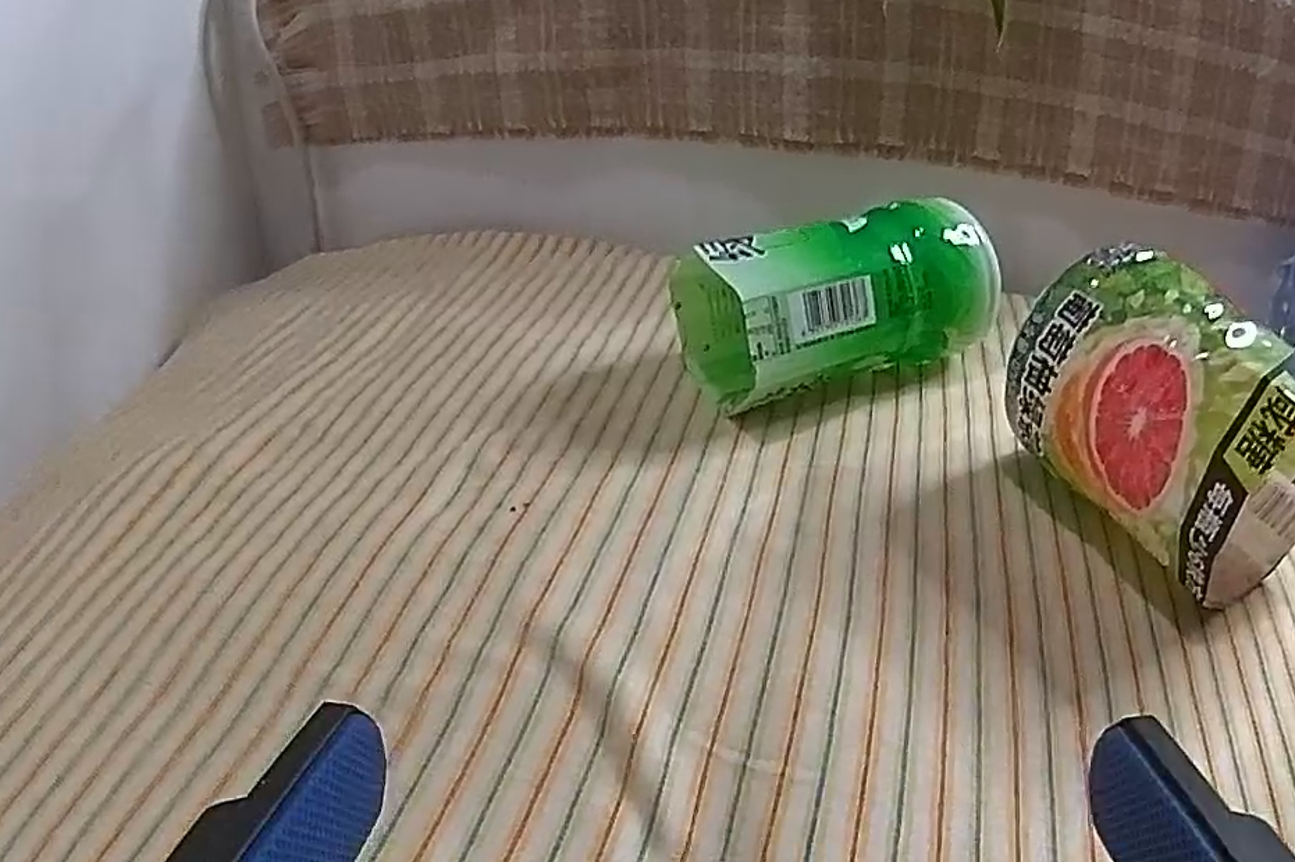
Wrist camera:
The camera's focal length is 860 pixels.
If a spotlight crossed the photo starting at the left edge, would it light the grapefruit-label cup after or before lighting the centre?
after

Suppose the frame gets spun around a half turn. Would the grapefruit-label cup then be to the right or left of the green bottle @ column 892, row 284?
left

